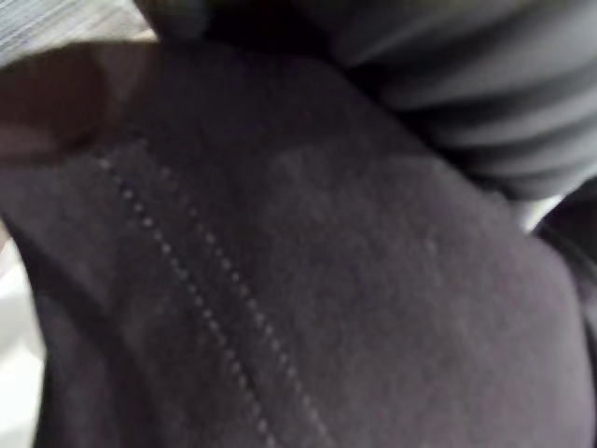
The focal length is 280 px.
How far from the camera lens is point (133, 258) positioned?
6.1 cm

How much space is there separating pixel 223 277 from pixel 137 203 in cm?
2.6

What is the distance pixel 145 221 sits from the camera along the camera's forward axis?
0.206 feet

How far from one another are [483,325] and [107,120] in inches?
3.82

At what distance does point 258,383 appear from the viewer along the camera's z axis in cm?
4.8

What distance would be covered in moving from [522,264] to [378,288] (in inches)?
1.62

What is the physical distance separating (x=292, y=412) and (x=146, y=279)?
0.039 m

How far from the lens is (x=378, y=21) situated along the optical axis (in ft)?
0.161

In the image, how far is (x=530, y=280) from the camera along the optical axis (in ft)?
0.230

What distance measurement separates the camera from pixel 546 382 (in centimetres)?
6.5

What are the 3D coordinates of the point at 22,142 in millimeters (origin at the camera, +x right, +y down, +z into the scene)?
(-66, -21, 65)

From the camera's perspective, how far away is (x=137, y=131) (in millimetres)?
66

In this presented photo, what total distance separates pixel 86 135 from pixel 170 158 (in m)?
0.020

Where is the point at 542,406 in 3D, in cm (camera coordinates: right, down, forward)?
(5.2, 3.8, 6.3)

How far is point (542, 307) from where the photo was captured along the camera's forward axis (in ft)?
0.220

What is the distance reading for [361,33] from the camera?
0.174ft

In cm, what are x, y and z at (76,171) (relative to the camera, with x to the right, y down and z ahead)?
(-5.2, -1.4, 6.4)
